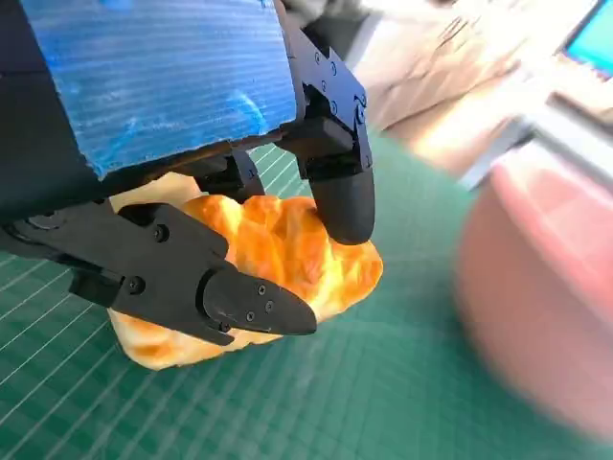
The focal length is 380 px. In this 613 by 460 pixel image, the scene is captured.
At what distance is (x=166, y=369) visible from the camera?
5.91 inches

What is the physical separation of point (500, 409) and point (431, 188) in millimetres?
234

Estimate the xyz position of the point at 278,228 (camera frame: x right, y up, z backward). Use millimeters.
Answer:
(-10, 1, -141)

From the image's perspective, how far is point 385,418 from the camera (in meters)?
0.18

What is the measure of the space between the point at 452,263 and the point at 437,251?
16 millimetres

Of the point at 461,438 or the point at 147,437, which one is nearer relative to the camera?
the point at 147,437

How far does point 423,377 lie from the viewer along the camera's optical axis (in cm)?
20.9

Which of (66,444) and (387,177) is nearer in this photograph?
(66,444)

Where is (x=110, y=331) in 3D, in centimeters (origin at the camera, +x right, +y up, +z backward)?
(-7.9, -4.0, -15.1)

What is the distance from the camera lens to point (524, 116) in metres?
0.85

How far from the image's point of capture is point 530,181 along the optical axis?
26.8cm

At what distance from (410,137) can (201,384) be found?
82.89 inches

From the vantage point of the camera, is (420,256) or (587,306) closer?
(587,306)

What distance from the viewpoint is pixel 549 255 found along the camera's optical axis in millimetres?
162

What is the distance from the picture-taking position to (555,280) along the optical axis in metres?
0.16

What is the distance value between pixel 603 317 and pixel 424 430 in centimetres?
9.5

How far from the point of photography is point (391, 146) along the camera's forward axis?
16.89 inches

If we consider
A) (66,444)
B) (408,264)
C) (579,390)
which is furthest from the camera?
(408,264)

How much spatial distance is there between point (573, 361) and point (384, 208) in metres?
0.18

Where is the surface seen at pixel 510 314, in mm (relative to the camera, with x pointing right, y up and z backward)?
(103, -41, -188)

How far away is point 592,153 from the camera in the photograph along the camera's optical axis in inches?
32.87

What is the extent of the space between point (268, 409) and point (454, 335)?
0.474 ft

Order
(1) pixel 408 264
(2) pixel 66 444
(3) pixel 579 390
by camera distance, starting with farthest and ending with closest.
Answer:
(1) pixel 408 264 > (3) pixel 579 390 > (2) pixel 66 444
